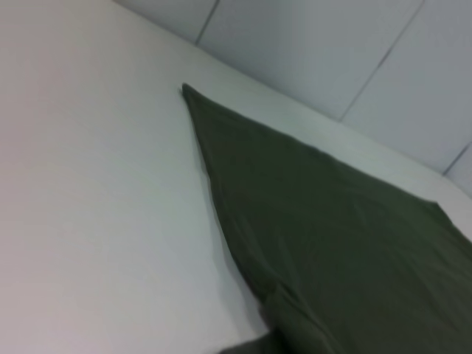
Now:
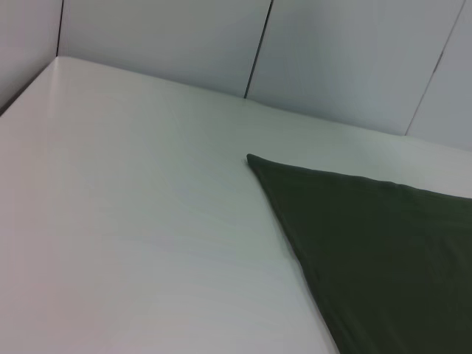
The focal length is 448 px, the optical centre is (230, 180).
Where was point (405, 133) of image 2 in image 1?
[340, 119]
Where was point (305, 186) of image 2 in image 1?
[234, 126]
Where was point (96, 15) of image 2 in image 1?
out of view
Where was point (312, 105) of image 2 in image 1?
[260, 70]
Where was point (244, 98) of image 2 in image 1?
[195, 45]
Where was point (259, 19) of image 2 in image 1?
out of view
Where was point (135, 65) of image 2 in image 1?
out of view
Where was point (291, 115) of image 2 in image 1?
[238, 73]
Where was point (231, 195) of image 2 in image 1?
[156, 110]
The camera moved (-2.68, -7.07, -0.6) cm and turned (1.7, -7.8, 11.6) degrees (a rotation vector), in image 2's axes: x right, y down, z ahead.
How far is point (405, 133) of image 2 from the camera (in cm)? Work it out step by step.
In image 1: (340, 119)
Lens distortion: small
Corrected for the turn = (340, 119) rotated by (-1.7, 7.8, -11.6) degrees = (392, 102)
Parallax in y = 102 − 133 = -31 px
Pixels from centre = 102 − 180 = -78 px
Depth = (focal length × move down − pixels from centre × move ahead) / parallax = (448 × (-7.07) − (-78) × (-0.6)) / (-31) = (-3167.36 − 46.8) / (-31) = -3214.16 / (-31) = 103.7 cm
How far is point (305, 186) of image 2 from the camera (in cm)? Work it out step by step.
In image 1: (234, 126)
Lens distortion: small
Corrected for the turn = (234, 126) rotated by (-1.7, 7.8, -11.6) degrees = (285, 133)
Parallax in y = 133 − 186 = -53 px
Pixels from centre = 133 − 180 = -47 px
Depth = (focal length × move down − pixels from centre × move ahead) / parallax = (448 × (-7.07) − (-47) × (-0.6)) / (-53) = (-3167.36 − 28.2) / (-53) = -3195.56 / (-53) = 60.3 cm
